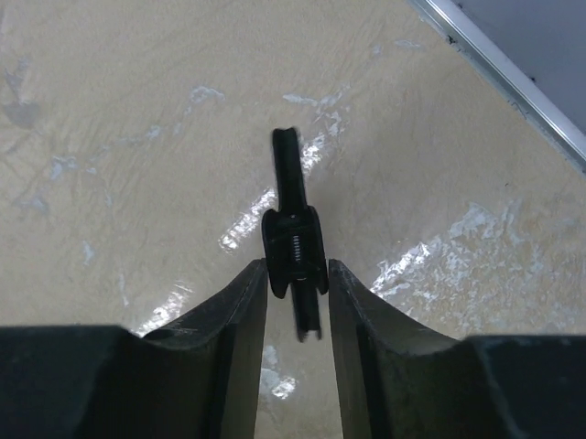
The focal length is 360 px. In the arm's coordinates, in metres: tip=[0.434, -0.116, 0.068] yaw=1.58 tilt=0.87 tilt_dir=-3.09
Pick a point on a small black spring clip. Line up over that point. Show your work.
Small black spring clip: at (293, 234)
Where the gripper would land: (297, 266)
Error right in the image ≈ -0.002 m
Error up in the image ≈ 0.014 m
Image right, in the arm's axes = (cos(yaw), sin(yaw)) = (cos(1.58), sin(1.58)) = (-0.009, 1.000)
Image up, in the arm's axes = (-sin(yaw), cos(yaw)) = (-1.000, -0.009)
Move = error right × image right + error up × image up = -0.002 × (-0.009, 1.000) + 0.014 × (-1.000, -0.009) = (-0.014, -0.002) m
New position = tip + move = (0.434, -0.116) + (-0.014, -0.002) = (0.420, -0.118) m
Length of the move = √((-0.014)² + (-0.002)²) = 0.014 m
Lined up before moving (within 0.02 m)? 0.014 < 0.02, so yes
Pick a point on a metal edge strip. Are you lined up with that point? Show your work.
Metal edge strip: at (514, 77)
Where the gripper would land: (297, 266)
Error right in the image ≈ 0.115 m
Error up in the image ≈ 0.098 m
Image right, in the arm's axes = (cos(yaw), sin(yaw)) = (cos(1.58), sin(1.58)) = (-0.009, 1.000)
Image up, in the arm's axes = (-sin(yaw), cos(yaw)) = (-1.000, -0.009)
Move = error right × image right + error up × image up = 0.115 × (-0.009, 1.000) + 0.098 × (-1.000, -0.009) = (-0.099, 0.114) m
New position = tip + move = (0.434, -0.116) + (-0.099, 0.114) = (0.335, -0.002) m
Length of the move = √((-0.099)² + 0.114²) = 0.151 m
Lined up (within 0.02 m)? 0.151 ≥ 0.02, so no
